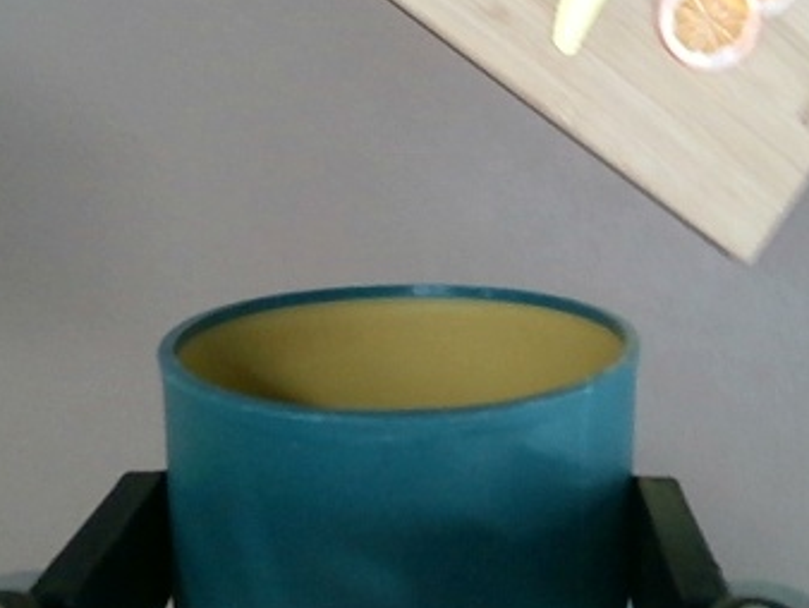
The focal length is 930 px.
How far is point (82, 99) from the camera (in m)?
0.491
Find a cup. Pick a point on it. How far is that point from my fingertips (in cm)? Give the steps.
Where the fingertips would meet: pixel (399, 543), depth ≈ 16.4 cm
Cup: pixel (398, 458), depth ≈ 11.6 cm
Ahead = object depth − fingertip depth = 11.6 − 16.4 = -4.8 cm
Right of the fingertips ≈ 0.3 cm
Down from the fingertips ≈ -2.9 cm
Distance = √(ahead² + right² + down²) = √((-4.8)² + 0.3² + (-2.9)²) = 5.6 cm
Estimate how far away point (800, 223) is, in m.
0.567
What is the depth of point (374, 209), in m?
0.522
